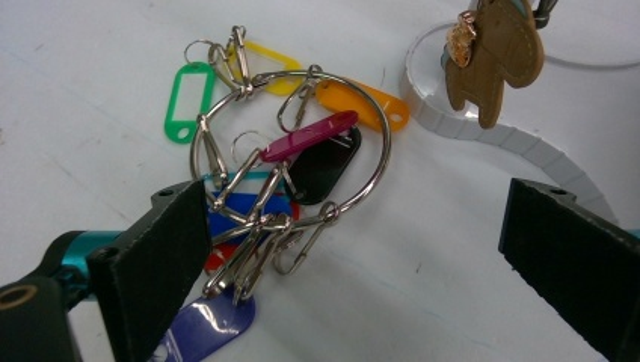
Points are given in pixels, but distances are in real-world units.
How far off is the spot at pixel column 329, row 44 from the spot at pixel column 154, row 109? No need to be exact. Use a full sentence.
=> A string stretched from the spot at pixel column 154, row 109 to the spot at pixel column 329, row 44 would measure 99 millimetres.
What's the camera depth reading for the spot at pixel column 286, row 151? No need to be exact. Use a full sentence.
=> In camera coordinates, the spot at pixel column 286, row 151 has a depth of 143 millimetres.
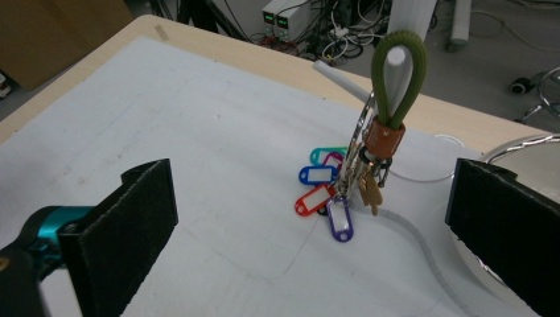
How far off is the spot at pixel column 173, row 102 from the spot at pixel column 440, row 185? No need to be exact. Use a full sentence.
=> A string stretched from the spot at pixel column 440, row 185 to the spot at pixel column 173, row 102 would measure 372 millimetres.
What's the camera depth reading for the spot at pixel column 173, row 102? No need to be exact. Use a full sentence.
=> In camera coordinates, the spot at pixel column 173, row 102 has a depth of 433 millimetres.
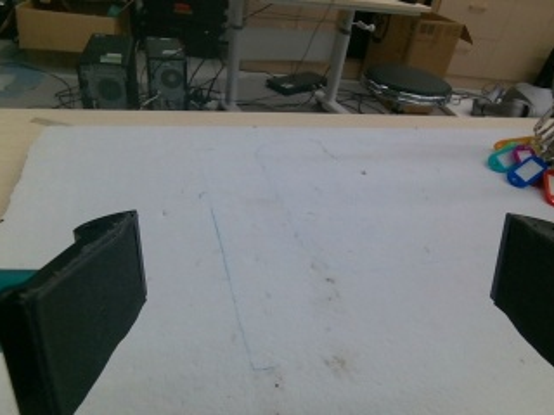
How far off is the spot at pixel column 47, row 37 from the spot at pixel column 186, row 101? No need to be exact. Use a full sentence.
=> A string stretched from the spot at pixel column 186, row 101 to the spot at pixel column 47, row 37 would measure 1183 millimetres.
What's the camera depth reading for the spot at pixel column 186, row 101? No need to be exact. Use a full sentence.
=> In camera coordinates, the spot at pixel column 186, row 101 has a depth of 1628 millimetres.
